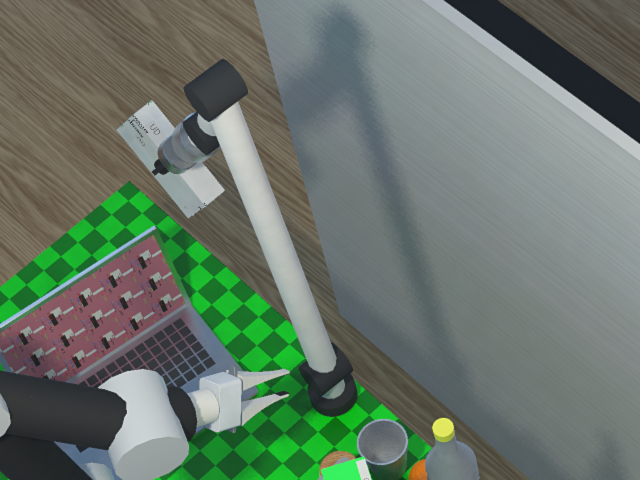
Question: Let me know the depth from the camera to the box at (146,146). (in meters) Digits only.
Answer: 3.26

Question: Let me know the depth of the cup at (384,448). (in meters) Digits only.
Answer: 3.32

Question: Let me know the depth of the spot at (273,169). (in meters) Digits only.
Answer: 4.79

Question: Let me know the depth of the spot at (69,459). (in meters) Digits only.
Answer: 3.09

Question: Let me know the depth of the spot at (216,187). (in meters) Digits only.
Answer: 3.25

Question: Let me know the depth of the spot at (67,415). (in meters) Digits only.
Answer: 2.87

